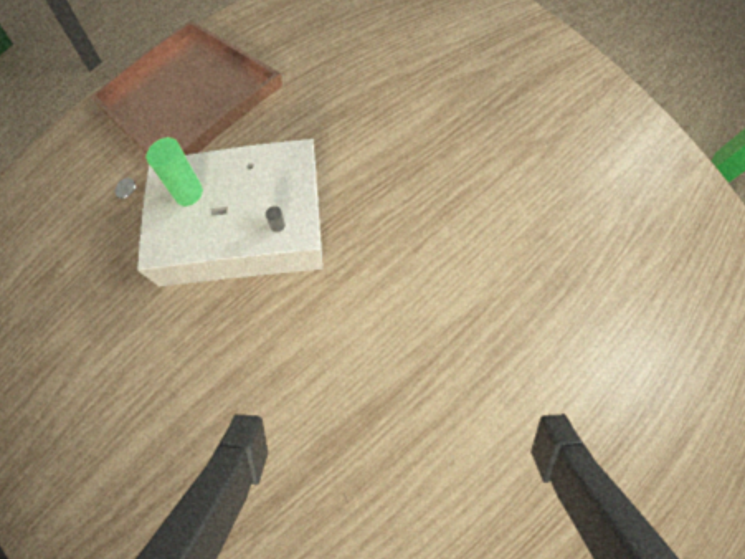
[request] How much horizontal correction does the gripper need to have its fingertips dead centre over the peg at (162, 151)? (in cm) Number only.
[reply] 19.0
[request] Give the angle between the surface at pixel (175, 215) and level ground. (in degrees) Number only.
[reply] 0
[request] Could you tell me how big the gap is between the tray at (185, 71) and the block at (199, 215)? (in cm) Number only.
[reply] 0.7
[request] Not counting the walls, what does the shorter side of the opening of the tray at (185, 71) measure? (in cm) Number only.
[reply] 11.4
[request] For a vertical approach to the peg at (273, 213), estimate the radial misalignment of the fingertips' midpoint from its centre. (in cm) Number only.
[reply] 13.4
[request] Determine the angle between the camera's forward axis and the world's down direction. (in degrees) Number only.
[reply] 18
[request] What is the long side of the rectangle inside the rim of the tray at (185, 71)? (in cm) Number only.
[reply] 12.9
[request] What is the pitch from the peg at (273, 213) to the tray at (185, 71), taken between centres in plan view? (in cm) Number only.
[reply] 18.5
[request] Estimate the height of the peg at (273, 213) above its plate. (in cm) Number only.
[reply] 1.6
